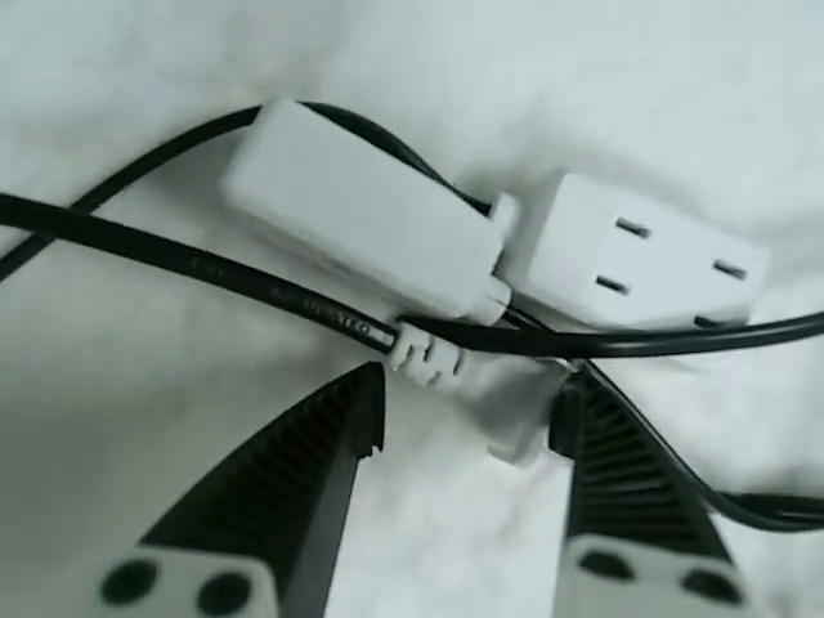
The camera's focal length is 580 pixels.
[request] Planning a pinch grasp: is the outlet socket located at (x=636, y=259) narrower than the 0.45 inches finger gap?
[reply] nope
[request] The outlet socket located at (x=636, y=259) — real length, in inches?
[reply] 1.9 inches
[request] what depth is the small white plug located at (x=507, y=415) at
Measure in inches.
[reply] 5.3 inches
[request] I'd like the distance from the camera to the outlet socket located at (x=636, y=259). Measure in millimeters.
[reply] 115 millimeters
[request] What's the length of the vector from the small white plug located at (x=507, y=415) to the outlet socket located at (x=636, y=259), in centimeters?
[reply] 4.5 centimeters
